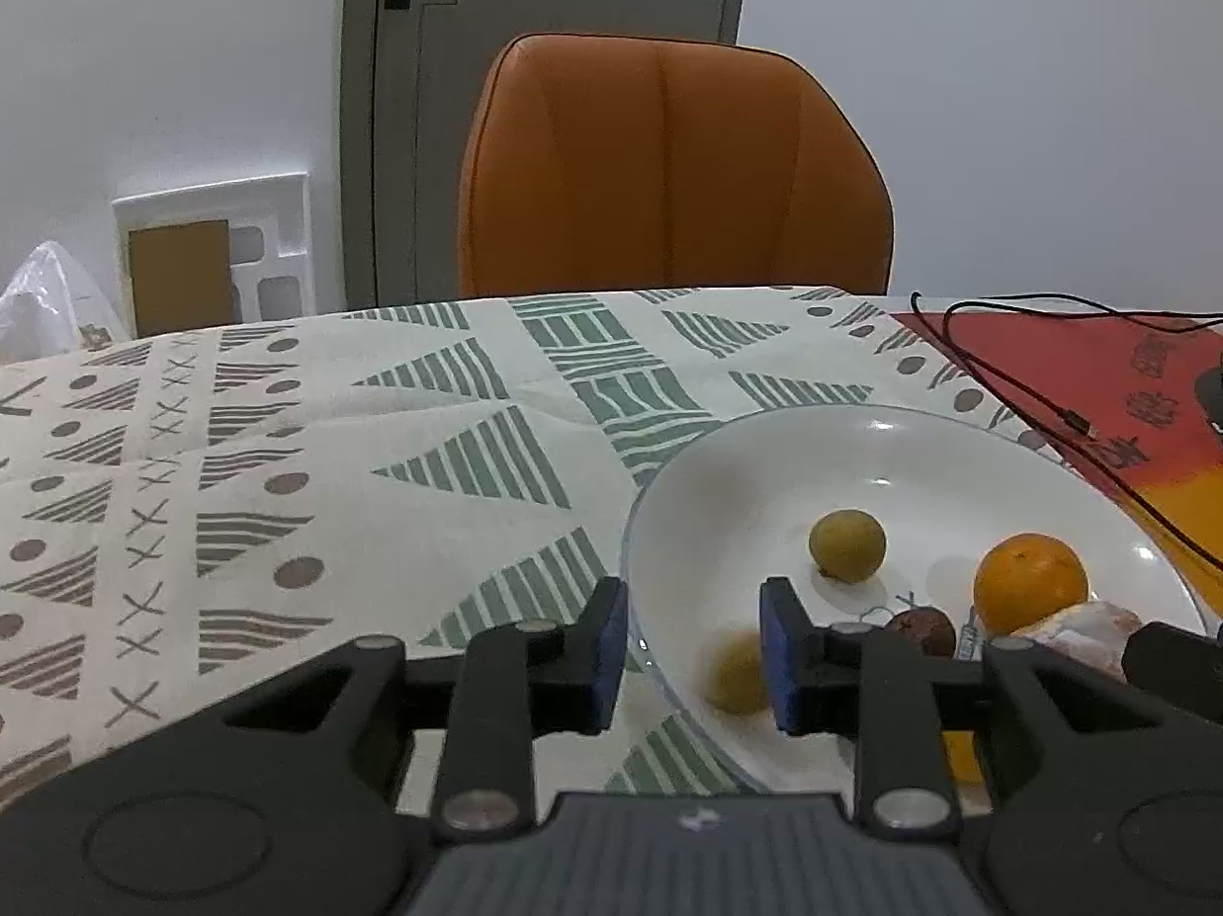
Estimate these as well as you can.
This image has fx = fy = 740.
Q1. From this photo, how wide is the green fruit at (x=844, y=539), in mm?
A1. Approx. 27 mm.

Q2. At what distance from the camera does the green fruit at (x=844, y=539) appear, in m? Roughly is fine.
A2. Approx. 0.25 m.

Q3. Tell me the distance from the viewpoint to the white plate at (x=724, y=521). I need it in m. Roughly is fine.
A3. Approx. 0.26 m.

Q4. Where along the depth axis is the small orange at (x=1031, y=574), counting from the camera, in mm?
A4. Approx. 225 mm.

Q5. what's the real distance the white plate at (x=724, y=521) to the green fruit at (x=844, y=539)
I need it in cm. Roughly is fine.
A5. Approx. 4 cm.

